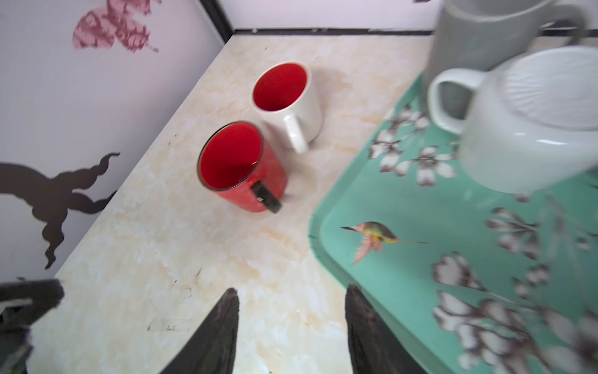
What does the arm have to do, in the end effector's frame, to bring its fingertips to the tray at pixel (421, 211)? 139mm to the right, 41mm down, 127mm forward
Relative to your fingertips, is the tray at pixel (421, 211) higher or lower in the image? Higher
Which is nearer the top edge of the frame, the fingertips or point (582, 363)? The fingertips
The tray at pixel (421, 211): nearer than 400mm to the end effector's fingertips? Yes
